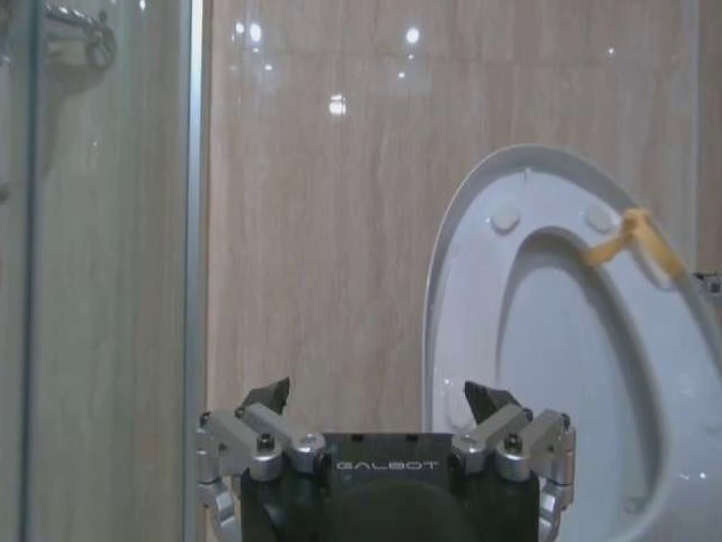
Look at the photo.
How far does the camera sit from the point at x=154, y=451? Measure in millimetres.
689 millimetres
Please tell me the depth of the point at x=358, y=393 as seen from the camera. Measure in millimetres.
765 millimetres
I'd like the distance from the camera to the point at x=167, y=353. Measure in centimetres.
71.2 centimetres
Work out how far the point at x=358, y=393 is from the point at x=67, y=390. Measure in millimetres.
530 millimetres
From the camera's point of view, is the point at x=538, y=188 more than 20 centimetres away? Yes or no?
yes
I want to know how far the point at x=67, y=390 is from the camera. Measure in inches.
26.3 inches
